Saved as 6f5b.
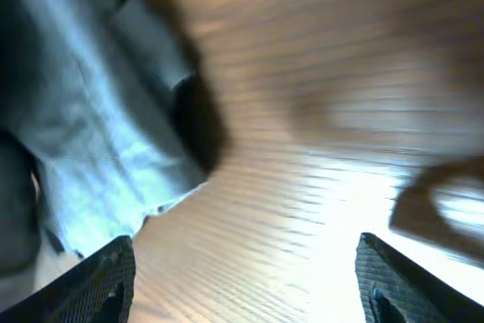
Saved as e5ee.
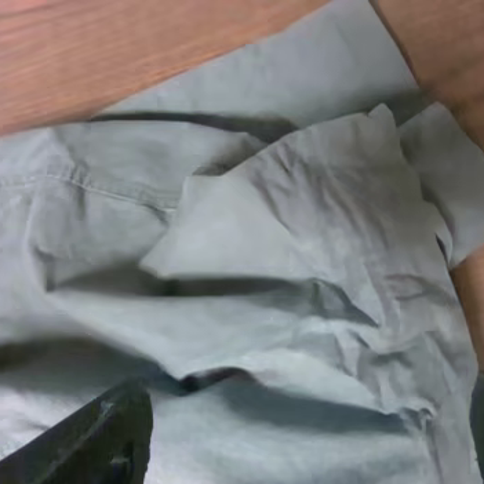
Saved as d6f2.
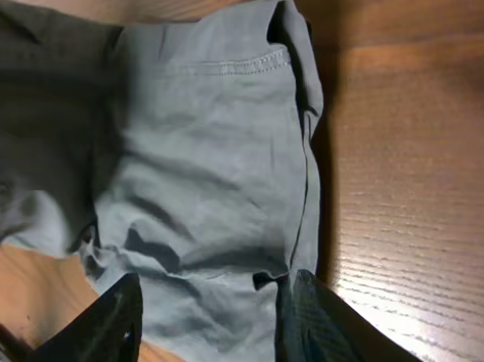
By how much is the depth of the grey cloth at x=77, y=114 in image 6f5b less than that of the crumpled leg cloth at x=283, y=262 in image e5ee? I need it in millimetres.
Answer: 100 mm
